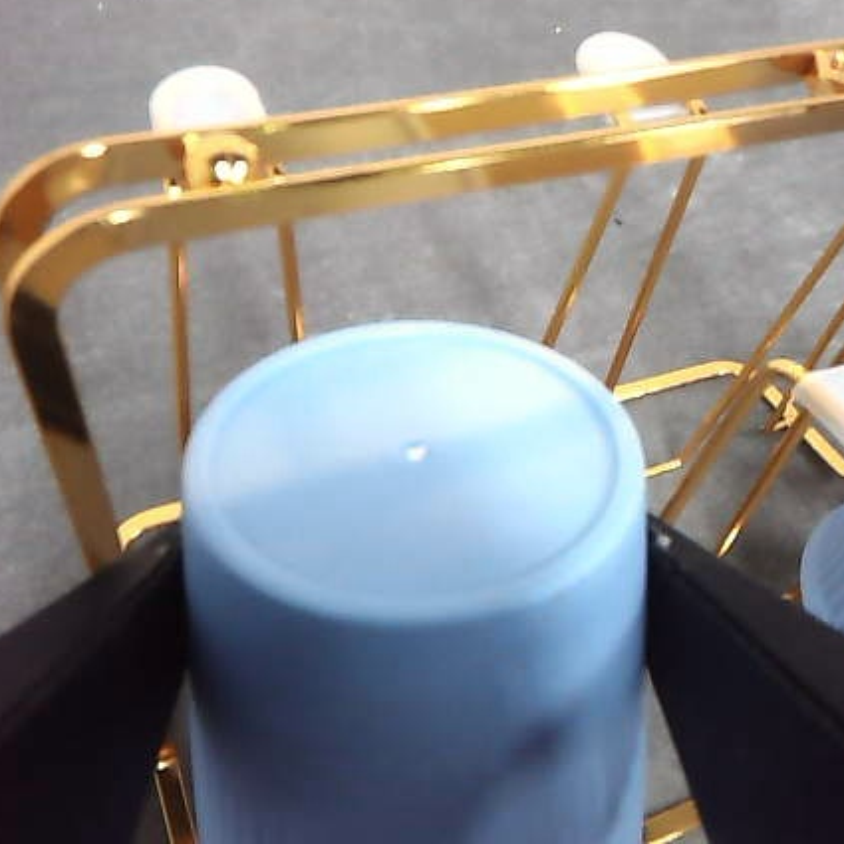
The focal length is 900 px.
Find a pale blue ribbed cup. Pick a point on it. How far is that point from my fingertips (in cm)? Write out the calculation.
Where the fingertips would meet: pixel (413, 550), depth ≈ 13.3 cm
Pale blue ribbed cup: pixel (414, 495), depth ≈ 9.5 cm
Ahead = object depth - fingertip depth = 9.5 - 13.3 = -3.8 cm
Right of the fingertips ≈ 0.0 cm
Down from the fingertips ≈ -1.3 cm
Distance = √(ahead² + right² + down²) = √((-3.8)² + 0.0² + (-1.3)²) = 4.0 cm
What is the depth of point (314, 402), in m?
0.106
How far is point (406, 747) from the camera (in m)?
0.089
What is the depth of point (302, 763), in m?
0.093
